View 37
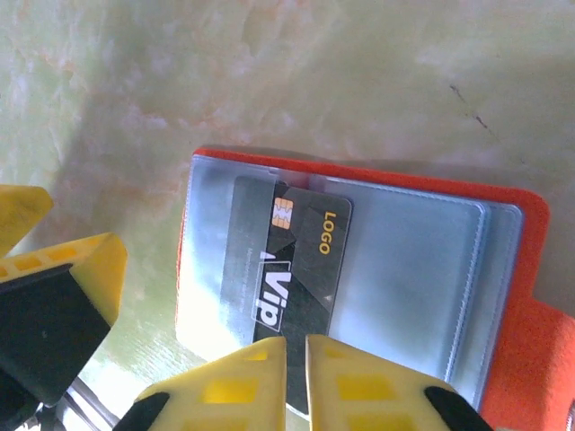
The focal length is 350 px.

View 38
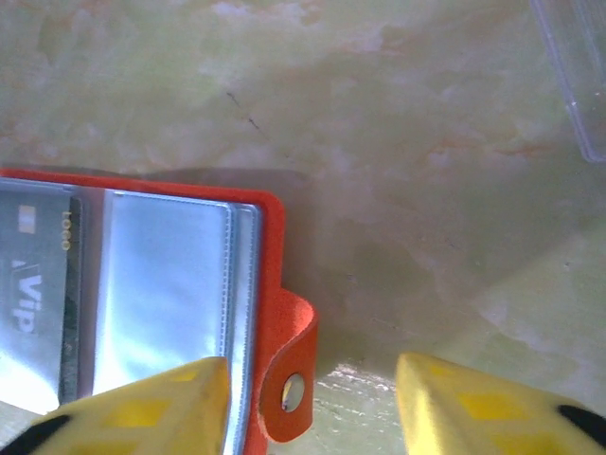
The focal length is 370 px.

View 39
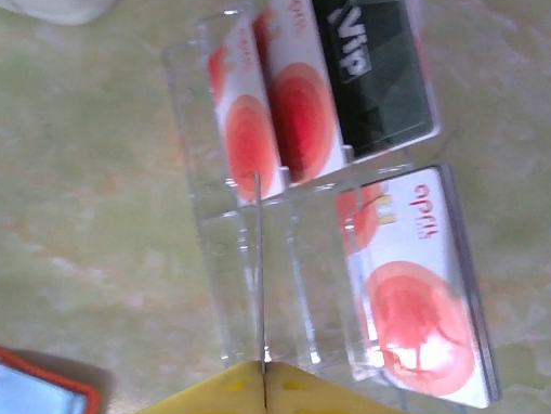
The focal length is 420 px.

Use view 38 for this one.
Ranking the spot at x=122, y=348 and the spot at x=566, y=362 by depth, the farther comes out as the spot at x=122, y=348.
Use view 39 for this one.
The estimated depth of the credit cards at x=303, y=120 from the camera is 19.0 cm.
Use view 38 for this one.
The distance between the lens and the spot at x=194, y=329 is 12.8 cm.
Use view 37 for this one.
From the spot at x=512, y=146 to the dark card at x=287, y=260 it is 8.6 cm.
